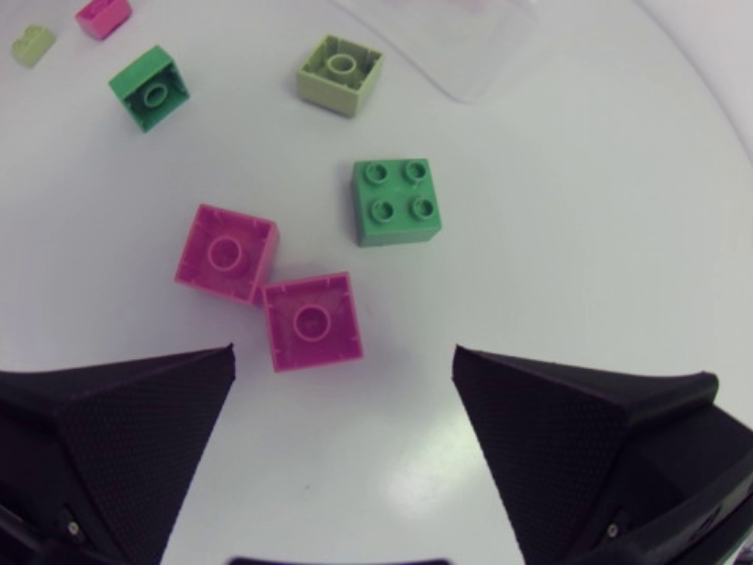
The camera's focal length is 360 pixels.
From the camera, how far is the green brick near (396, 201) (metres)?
approximately 0.138 metres
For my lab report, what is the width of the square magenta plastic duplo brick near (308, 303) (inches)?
approximately 1.2 inches
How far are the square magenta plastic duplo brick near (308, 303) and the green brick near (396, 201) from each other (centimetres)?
approximately 5.2 centimetres
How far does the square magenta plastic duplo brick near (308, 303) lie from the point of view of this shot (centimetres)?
approximately 12.5 centimetres
